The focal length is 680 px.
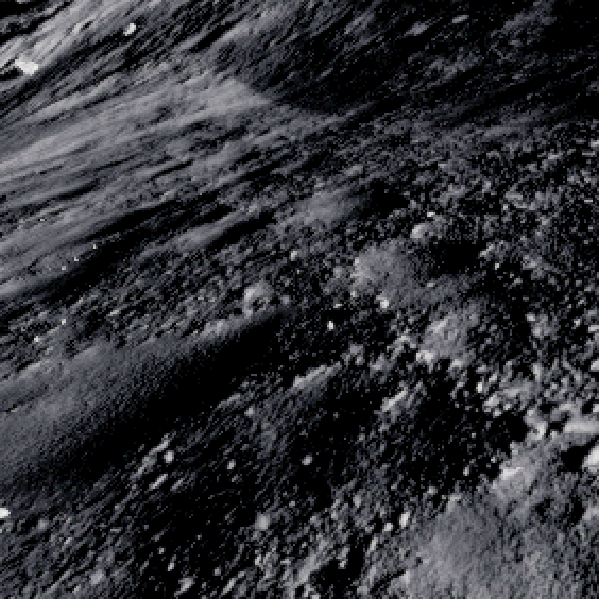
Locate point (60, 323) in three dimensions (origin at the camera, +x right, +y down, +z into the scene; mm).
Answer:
(-1362, 158, 3864)

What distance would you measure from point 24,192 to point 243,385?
26.6ft

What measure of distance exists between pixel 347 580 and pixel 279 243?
120 inches

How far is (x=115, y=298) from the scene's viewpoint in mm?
4185

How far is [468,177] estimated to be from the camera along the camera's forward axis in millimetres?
4712

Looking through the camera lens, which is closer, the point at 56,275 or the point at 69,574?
the point at 69,574

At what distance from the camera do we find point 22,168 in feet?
39.8

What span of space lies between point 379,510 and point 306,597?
0.33 metres

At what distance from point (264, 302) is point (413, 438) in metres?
1.55

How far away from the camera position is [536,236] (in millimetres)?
3327

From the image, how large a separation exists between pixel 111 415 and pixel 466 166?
3.34 m

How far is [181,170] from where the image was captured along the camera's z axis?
28.2 feet

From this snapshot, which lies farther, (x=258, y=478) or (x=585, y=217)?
(x=585, y=217)

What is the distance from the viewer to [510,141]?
5.44 metres

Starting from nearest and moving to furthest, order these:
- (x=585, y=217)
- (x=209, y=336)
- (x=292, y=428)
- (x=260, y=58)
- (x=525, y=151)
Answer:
(x=292, y=428), (x=209, y=336), (x=585, y=217), (x=525, y=151), (x=260, y=58)

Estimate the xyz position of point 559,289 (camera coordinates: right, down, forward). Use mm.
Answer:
(1013, -18, 2725)

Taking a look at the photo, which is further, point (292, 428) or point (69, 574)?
point (292, 428)

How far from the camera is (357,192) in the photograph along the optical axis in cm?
519

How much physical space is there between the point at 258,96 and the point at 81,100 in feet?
21.9

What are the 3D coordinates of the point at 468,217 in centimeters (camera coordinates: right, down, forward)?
(91, -41, 385)

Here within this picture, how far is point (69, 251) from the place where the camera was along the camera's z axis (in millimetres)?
5940

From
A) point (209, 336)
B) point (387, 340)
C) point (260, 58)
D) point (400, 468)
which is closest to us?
point (400, 468)

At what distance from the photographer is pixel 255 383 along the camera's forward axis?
2609 millimetres
